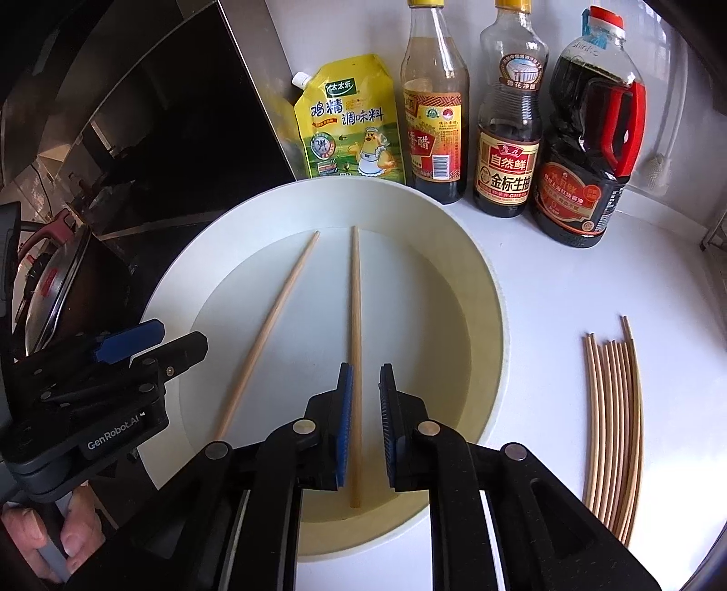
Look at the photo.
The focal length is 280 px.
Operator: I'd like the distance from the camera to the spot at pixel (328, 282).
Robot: 24.2 cm
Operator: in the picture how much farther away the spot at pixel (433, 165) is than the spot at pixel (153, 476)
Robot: 13.0 cm
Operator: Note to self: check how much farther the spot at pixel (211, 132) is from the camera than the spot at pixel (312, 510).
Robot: 10.0 cm
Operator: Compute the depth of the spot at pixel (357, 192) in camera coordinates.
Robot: 23.1 cm
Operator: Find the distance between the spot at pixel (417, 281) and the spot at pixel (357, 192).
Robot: 9.5 cm
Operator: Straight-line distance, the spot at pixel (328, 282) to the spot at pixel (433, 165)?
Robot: 16.0 cm
